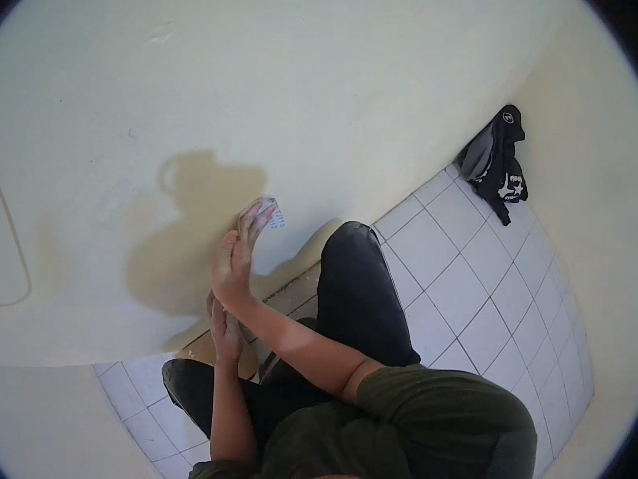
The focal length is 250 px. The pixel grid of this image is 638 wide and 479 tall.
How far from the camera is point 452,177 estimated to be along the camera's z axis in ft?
3.973

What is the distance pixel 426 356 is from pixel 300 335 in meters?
0.880

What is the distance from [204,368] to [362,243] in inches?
19.05

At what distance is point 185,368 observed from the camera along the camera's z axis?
493 mm

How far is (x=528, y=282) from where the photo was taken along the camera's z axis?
3.371 ft

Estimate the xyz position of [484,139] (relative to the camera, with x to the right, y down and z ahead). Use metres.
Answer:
(0.891, -0.535, 1.011)

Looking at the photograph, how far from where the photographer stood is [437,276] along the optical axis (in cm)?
106.4

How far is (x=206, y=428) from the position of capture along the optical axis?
38.6 centimetres

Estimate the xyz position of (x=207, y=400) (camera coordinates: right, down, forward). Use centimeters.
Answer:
(-25.5, 37.7, 43.9)

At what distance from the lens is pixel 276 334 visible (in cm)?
36.4

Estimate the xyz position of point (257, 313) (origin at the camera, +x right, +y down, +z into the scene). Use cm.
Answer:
(-9.3, 11.4, 35.6)

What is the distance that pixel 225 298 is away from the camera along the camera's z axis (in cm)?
34.1

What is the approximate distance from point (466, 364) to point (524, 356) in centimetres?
44.7

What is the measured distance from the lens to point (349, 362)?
1.176 feet

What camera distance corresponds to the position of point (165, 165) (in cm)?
19.4
